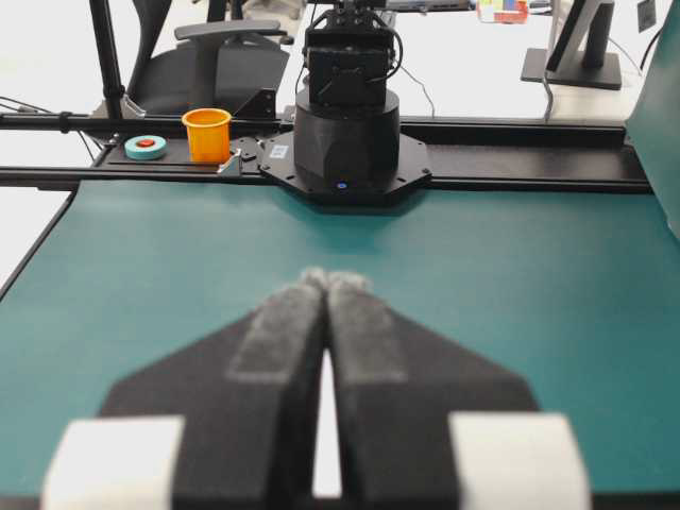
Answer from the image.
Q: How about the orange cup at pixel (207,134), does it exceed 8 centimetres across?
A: no
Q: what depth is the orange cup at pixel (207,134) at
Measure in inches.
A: 34.3 inches
